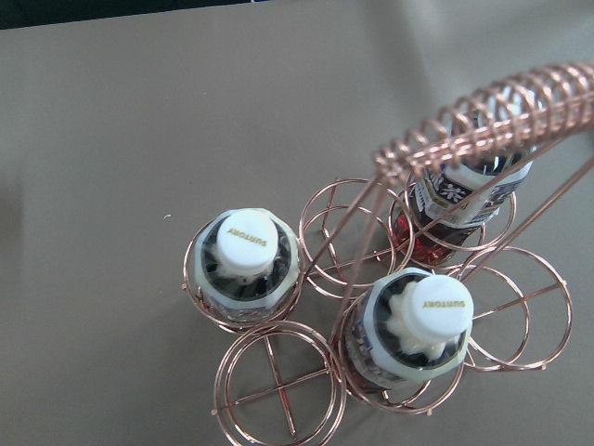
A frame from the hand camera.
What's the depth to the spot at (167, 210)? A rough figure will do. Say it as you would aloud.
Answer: forty-one centimetres
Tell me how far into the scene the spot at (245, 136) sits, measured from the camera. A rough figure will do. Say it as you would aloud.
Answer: forty-five centimetres
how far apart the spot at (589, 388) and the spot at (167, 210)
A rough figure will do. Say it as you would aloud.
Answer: forty-one centimetres
